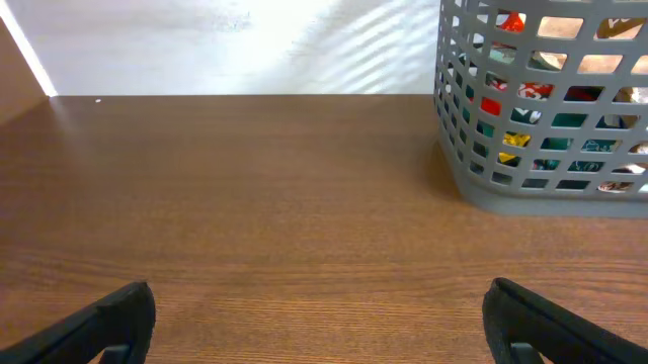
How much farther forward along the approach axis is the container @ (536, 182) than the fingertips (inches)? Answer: Roughly 8.2 in.
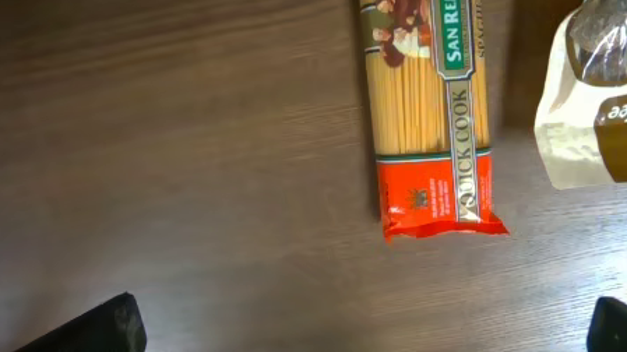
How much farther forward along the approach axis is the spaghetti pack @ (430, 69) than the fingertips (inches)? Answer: Roughly 9.0 in.
